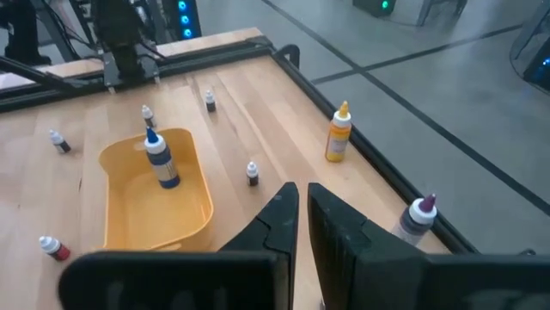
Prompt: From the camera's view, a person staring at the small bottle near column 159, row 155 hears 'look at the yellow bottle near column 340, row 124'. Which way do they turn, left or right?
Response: right

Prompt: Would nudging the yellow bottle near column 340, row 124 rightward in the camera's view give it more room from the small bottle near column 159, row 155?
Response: yes

